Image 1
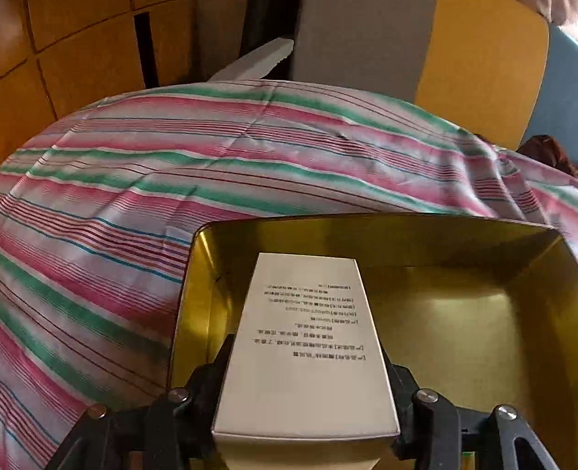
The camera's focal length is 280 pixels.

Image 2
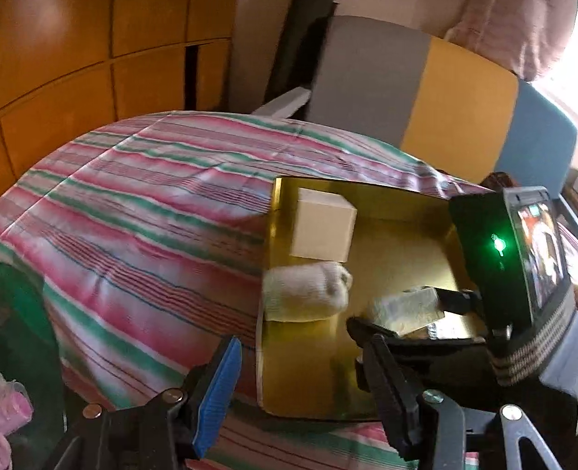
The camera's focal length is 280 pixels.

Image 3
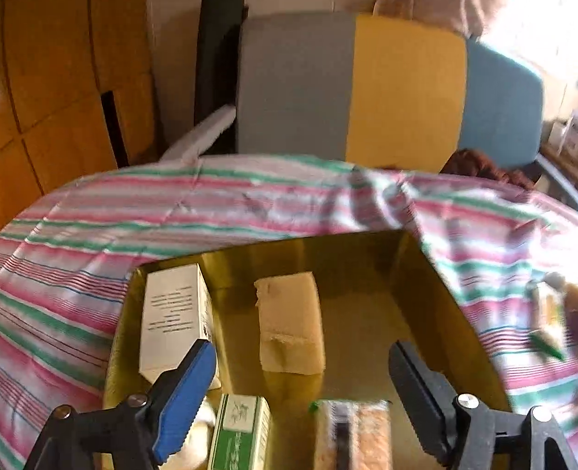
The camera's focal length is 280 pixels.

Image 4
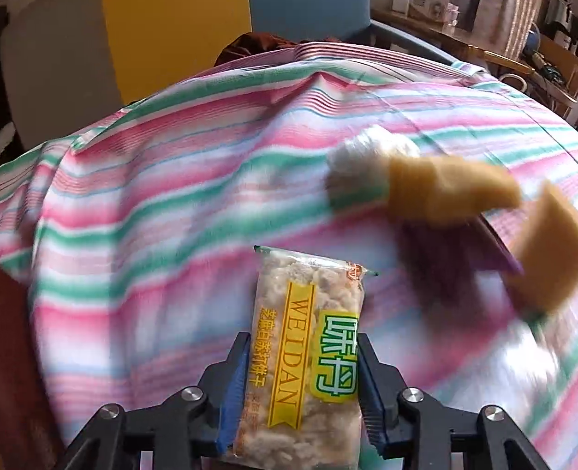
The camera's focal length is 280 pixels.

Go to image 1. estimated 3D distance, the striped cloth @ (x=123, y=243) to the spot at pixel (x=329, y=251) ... 161 millimeters.
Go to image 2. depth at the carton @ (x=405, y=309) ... 193 millimeters.
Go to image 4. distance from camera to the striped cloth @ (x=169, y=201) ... 179 millimeters.
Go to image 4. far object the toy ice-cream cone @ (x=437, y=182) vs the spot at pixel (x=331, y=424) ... The toy ice-cream cone @ (x=437, y=182).
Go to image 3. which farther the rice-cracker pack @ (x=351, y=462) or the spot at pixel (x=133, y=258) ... The spot at pixel (x=133, y=258).
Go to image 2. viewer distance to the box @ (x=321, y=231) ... 245 millimeters.
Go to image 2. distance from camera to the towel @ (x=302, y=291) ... 222 millimeters.
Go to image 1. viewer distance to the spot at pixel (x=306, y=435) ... 57 millimeters.
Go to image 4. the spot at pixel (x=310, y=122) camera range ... 222 millimeters.
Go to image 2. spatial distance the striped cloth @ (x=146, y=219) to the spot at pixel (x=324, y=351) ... 265 millimeters.
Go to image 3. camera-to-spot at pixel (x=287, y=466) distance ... 150 millimeters.
